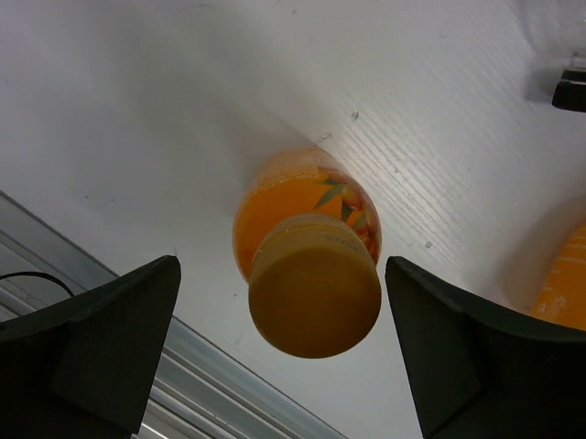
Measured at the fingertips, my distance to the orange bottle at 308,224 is 41 mm.
